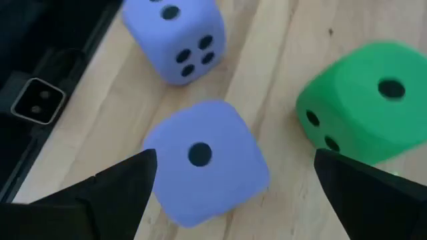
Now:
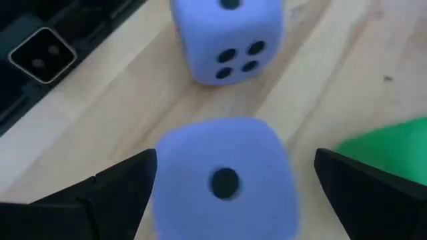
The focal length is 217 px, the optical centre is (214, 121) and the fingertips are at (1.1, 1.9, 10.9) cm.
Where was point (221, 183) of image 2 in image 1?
[197, 154]
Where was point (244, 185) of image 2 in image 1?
[214, 152]
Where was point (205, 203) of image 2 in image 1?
[189, 172]
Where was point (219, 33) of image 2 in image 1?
[170, 41]
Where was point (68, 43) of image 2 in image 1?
[54, 85]
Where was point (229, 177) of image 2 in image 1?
[202, 148]
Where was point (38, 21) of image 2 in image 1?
[26, 75]
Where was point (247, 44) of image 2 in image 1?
[196, 41]
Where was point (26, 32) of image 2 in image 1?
[19, 86]
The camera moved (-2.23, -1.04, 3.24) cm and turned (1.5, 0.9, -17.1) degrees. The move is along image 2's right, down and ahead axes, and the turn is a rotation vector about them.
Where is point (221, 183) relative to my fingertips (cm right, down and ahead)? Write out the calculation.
Same point in image 1: (197, 154)
Lens distortion: small
With the camera's turn undone = (197, 154) rotated by (-1.5, -0.9, 17.1) degrees = (184, 153)
Shift in x = 184 − 221 = -37 px
Pixels from centre = 184 − 214 = -30 px
Depth = (focal length × move right − pixels from centre × move ahead) ÷ shift = (217 × (-2.23) − (-30) × 3.24) ÷ (-37) = (-483.91 − (-97.2)) ÷ (-37) = -386.71 ÷ (-37) = 10.5 cm
Right of the camera = (x − centre x) × depth ÷ focal length = (221 − 214) × 10.5 ÷ 217 = 0.3 cm
Down from the camera = (y − centre y) × depth ÷ focal length = (183 − 121) × 10.5 ÷ 217 = 3.0 cm
Offset = (right, down, depth) − fingertips = (0.3, 3.0, 10.5) − (1.1, 1.9, 10.9) = (-0.8, 1.1, -0.4) cm
Would closing now pinch that exact spot? yes
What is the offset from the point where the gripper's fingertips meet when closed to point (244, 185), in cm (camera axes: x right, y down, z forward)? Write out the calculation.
Same point in image 1: (214, 152)
Lens distortion: small
With the camera's turn undone = (214, 152) rotated by (-1.5, -0.9, 17.1) degrees = (201, 156)
Shift in x = 201 − 244 = -43 px
Pixels from centre = 201 − 214 = -13 px
Depth = (focal length × move right − pixels from centre × move ahead) ÷ shift = (217 × (-2.23) − (-13) × 3.24) ÷ (-43) = (-483.91 − (-42.12)) ÷ (-43) = -441.79 ÷ (-43) = 10.3 cm
Right of the camera = (x − centre x) × depth ÷ focal length = (244 − 214) × 10.3 ÷ 217 = 1.4 cm
Down from the camera = (y − centre y) × depth ÷ focal length = (185 − 121) × 10.3 ÷ 217 = 3.0 cm
Offset = (right, down, depth) − fingertips = (1.4, 3.0, 10.3) − (1.1, 1.9, 10.9) = (0.3, 1.1, -0.6) cm
Would closing now pinch that exact spot? yes
